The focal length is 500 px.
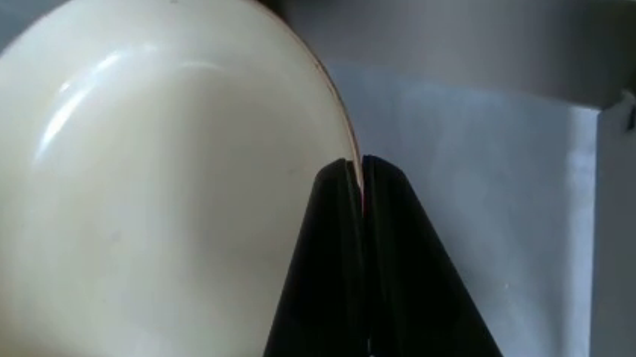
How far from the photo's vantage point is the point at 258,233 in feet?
0.528

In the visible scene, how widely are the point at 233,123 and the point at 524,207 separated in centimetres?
62.2

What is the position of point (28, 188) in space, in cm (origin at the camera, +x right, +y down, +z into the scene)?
(-10.2, 0.3, 17.3)

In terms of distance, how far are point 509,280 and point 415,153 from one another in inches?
8.91

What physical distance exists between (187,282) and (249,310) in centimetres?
2.5

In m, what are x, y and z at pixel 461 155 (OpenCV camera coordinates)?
(0.209, -0.034, 0.718)

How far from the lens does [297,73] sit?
5.84 inches

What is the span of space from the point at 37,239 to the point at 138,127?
2.07 inches

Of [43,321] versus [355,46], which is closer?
[43,321]

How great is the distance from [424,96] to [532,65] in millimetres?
187

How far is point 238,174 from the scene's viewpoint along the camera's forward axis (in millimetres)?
164

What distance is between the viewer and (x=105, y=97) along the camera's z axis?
0.576 ft

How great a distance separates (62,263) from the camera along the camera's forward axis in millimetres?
172

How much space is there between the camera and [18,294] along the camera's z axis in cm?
16.6

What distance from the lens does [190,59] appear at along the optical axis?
16.8 cm

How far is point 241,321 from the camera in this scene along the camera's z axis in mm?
160

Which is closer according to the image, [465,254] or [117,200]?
[117,200]

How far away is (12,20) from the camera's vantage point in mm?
738

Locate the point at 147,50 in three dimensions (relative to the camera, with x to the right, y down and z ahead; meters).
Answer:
(-0.058, -0.044, 0.170)

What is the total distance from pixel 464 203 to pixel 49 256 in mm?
623

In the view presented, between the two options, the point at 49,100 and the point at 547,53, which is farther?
the point at 547,53
